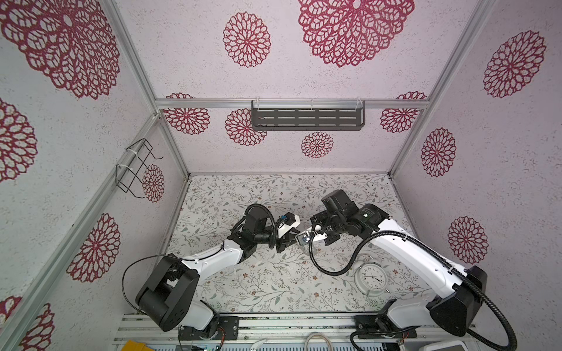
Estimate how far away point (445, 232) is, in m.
0.896
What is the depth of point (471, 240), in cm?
77.6
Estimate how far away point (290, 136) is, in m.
1.107
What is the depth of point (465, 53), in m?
0.785
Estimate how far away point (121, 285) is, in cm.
45.2
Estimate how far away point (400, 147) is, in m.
1.147
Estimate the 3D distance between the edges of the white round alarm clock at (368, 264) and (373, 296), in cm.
11.4
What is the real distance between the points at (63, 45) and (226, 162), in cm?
73.5
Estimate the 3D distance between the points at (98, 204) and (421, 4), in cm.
119.3
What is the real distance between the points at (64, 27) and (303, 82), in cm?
73.7
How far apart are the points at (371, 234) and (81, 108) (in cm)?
85.2
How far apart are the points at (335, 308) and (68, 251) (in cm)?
82.4
